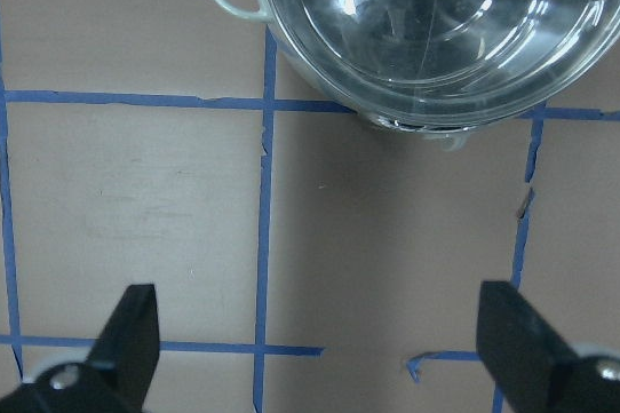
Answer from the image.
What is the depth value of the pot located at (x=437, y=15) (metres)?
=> 0.400
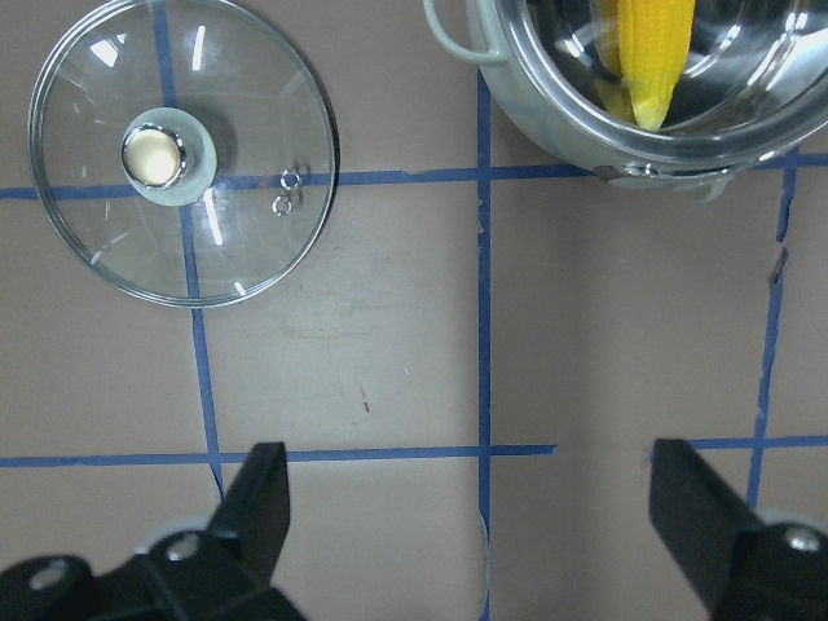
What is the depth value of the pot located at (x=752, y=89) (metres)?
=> 0.383
